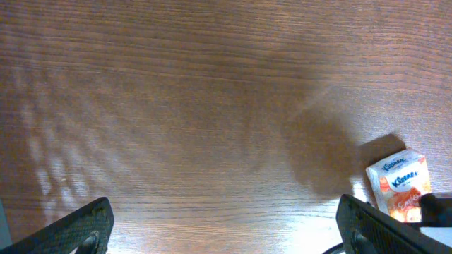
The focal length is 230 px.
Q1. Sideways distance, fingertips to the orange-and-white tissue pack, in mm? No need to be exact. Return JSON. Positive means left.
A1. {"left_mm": -174}

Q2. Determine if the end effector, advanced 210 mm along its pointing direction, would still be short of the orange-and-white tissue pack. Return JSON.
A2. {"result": false}

